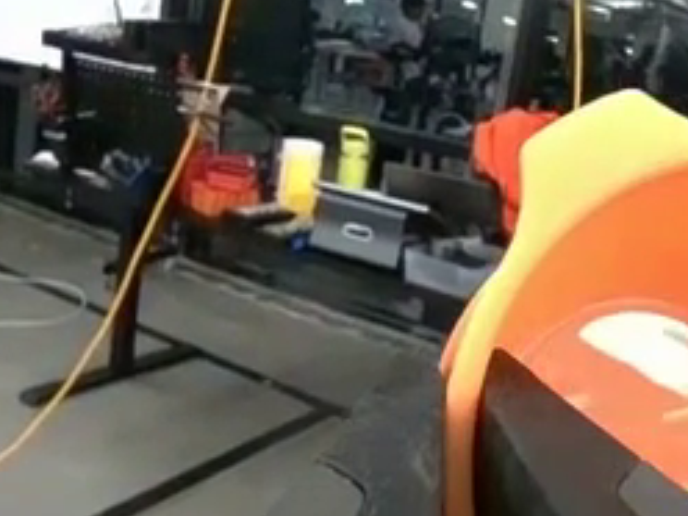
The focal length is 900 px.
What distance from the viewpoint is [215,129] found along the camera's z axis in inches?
95.70

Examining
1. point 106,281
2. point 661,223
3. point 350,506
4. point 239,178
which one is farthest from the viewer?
point 106,281

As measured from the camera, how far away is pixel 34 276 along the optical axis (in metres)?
4.099

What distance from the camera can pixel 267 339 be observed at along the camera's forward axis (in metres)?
3.751

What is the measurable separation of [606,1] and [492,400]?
3608 millimetres

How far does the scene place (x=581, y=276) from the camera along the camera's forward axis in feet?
0.418

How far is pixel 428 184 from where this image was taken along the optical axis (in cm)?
227.7

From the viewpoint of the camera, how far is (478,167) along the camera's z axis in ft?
10.375

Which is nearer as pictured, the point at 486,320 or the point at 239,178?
the point at 486,320

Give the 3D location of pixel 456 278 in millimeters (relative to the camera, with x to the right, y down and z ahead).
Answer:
(253, 45, 2019)

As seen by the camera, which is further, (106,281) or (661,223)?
(106,281)

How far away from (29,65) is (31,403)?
2.156 m

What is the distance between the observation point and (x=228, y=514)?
2493 mm

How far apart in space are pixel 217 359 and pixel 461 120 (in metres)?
1.359

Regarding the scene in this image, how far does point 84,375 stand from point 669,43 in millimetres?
2473

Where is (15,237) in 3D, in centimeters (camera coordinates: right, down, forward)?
(-166.9, -10.9, 459.0)

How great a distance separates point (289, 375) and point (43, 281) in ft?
4.373

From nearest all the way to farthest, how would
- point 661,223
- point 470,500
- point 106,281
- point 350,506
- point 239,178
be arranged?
point 350,506
point 470,500
point 661,223
point 239,178
point 106,281

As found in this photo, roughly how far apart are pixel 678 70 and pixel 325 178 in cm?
168.3

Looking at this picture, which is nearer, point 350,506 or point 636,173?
point 350,506

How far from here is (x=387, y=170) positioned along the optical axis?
7.635 feet

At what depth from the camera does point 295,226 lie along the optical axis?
226.1 cm

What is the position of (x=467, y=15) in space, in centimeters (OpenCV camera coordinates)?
(49.8, -97.8, 357.4)
